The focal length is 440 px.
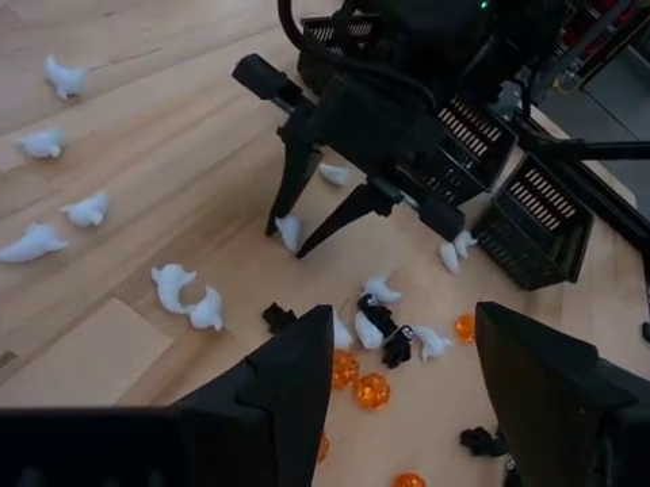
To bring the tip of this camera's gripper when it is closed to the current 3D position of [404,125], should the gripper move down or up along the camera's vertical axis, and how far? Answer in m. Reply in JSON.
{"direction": "up", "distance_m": 0.084}

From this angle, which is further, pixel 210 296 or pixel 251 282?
pixel 251 282

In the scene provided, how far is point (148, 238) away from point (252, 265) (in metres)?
0.07

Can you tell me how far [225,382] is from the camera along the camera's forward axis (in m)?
0.07

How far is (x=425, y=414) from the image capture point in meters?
0.30

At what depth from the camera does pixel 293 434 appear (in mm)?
87

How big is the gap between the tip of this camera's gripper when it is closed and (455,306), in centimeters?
28.8

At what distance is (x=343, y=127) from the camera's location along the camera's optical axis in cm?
23.8

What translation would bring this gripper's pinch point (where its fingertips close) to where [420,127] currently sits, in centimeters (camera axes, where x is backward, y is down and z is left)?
(-13.2, -8.4, -3.1)

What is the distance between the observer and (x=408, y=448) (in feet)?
0.93

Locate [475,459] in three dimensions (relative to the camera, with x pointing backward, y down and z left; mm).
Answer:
(-301, 154, -108)

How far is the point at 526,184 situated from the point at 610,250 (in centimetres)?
18.7

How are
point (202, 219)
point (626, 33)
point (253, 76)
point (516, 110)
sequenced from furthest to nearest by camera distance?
point (626, 33)
point (516, 110)
point (202, 219)
point (253, 76)

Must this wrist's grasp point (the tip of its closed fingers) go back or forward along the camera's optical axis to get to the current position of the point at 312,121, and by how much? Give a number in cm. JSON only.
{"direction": "forward", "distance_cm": 14.4}

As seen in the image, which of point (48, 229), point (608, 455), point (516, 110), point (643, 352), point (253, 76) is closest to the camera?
point (608, 455)

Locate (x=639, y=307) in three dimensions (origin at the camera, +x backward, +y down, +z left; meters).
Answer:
(-0.528, 0.084, -0.410)

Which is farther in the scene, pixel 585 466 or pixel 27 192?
pixel 27 192

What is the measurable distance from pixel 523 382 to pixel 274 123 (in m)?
0.36

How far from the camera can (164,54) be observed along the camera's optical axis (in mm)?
389

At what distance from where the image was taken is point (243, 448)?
63 millimetres

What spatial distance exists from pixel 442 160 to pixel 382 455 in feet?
0.88

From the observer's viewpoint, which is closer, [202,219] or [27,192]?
[27,192]

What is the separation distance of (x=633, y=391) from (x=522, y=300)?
39.6cm

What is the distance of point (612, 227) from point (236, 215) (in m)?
0.57

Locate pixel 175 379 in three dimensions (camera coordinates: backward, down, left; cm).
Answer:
(-24.9, 7.5, 8.1)

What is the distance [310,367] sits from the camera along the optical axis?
8.9cm

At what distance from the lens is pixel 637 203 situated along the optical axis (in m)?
0.69
